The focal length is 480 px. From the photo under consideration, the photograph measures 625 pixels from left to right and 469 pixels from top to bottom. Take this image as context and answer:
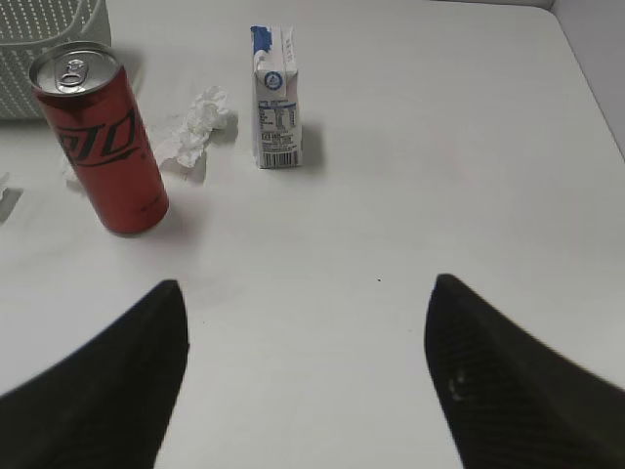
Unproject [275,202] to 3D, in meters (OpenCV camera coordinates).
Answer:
(-0.033, -0.012, 0.407)

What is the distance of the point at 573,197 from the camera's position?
419 mm

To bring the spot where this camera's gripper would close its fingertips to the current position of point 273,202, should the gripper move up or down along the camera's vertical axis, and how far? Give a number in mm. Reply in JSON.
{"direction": "up", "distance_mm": 37}

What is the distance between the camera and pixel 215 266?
14.41 inches

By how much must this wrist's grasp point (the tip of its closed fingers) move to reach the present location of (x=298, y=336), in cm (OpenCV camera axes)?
(-1.0, 5.8, 21.1)

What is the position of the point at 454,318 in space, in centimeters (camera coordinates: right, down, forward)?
(3.0, 2.1, 10.2)

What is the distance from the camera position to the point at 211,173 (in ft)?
1.396

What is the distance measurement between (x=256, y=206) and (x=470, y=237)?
178 mm

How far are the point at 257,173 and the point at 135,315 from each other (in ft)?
1.099

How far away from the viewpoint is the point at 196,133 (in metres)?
0.437

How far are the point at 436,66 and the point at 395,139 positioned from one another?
0.132 metres

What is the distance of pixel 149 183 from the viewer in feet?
1.173

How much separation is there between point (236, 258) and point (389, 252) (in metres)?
0.119

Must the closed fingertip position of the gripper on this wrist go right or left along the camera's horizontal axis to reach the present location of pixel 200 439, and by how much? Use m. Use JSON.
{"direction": "left", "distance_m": 0.067}

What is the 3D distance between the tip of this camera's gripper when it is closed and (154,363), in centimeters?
3.9

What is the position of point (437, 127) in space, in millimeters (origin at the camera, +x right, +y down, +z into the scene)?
(121, -88, 473)

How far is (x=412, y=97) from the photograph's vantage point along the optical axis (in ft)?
1.644

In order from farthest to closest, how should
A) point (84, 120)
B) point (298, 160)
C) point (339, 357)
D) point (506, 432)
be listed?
point (298, 160) > point (339, 357) > point (84, 120) > point (506, 432)

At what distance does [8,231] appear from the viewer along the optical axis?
38.1cm

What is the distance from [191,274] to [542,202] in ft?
0.978

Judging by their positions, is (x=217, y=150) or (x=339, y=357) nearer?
(x=339, y=357)

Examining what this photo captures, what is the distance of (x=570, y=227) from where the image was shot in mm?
399

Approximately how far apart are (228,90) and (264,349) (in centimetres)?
28.7

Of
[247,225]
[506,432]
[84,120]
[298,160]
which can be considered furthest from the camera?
[298,160]

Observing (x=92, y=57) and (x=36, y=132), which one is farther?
(x=36, y=132)

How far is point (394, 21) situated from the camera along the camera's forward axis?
1.934 ft
